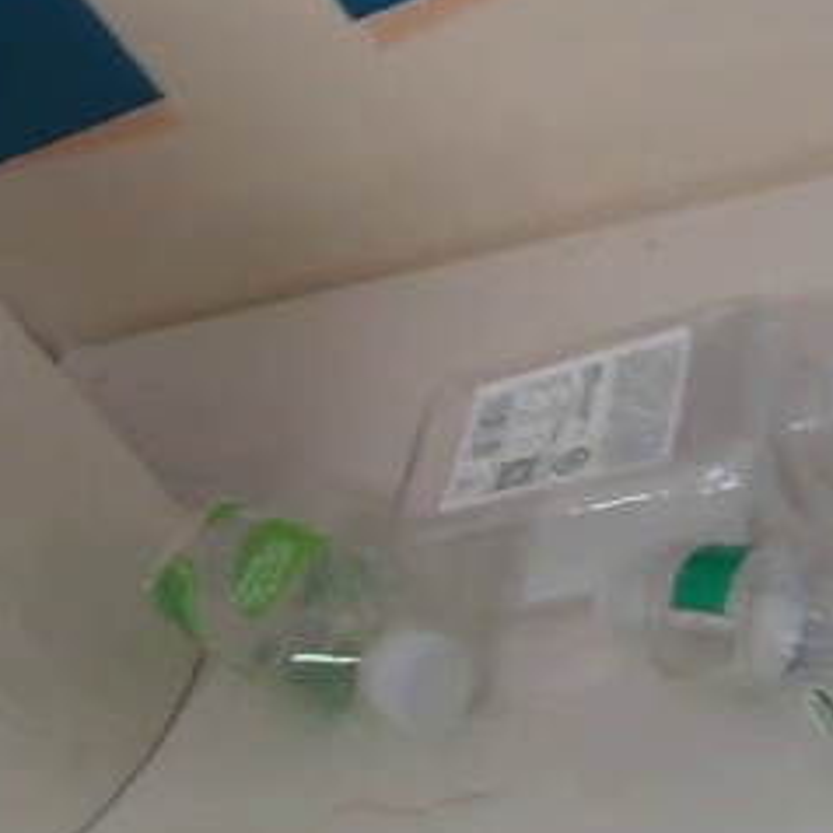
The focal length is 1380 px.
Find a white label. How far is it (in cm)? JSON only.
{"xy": [600, 414], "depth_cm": 45.0}
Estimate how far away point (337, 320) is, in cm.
69.9
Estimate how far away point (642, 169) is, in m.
0.586
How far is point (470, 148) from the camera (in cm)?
61.5
